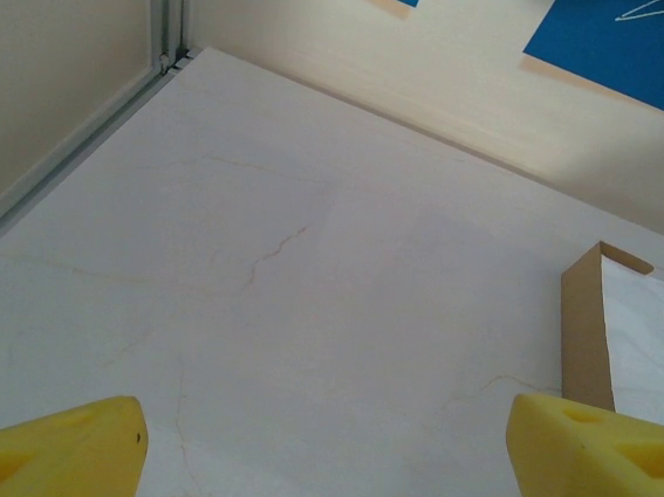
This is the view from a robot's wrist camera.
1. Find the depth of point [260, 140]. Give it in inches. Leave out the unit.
18.9
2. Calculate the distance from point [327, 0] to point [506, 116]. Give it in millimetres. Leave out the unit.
246
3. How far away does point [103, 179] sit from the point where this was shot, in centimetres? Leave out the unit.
39.3
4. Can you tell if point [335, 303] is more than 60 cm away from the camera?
No.
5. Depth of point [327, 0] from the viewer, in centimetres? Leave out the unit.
50.8
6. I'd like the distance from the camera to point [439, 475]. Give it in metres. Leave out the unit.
0.317
